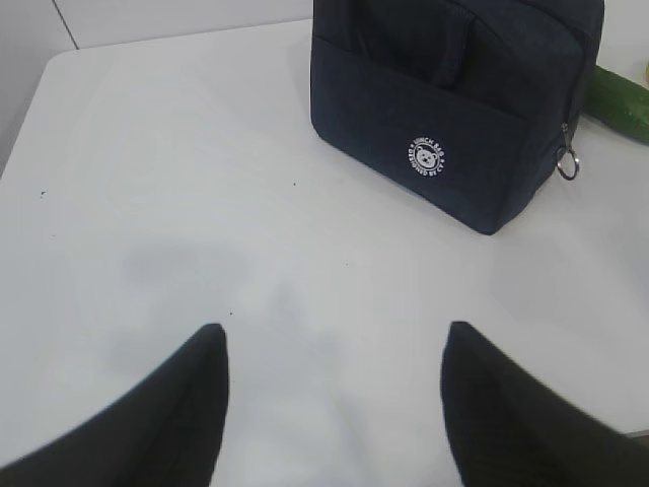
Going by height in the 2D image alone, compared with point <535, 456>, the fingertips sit higher.
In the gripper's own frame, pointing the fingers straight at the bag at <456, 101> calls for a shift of 9.2 cm to the right and 2.7 cm up.
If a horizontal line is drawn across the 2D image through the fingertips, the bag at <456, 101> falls above it.
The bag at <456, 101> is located 29.0 cm from the end effector's fingertips.
